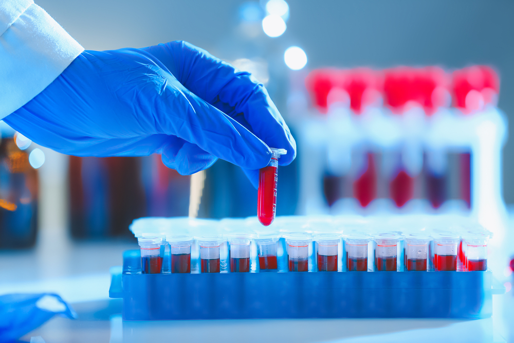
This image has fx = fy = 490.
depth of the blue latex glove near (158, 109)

Around 257 millimeters.

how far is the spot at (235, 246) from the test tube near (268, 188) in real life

approx 37 millimeters

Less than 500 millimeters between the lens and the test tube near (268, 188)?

Yes

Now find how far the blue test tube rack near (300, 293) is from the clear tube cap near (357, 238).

They're about 44 millimeters apart.

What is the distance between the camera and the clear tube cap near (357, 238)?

It's 272 millimeters away.

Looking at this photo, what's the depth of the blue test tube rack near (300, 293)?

Roughly 266 millimeters from the viewpoint.

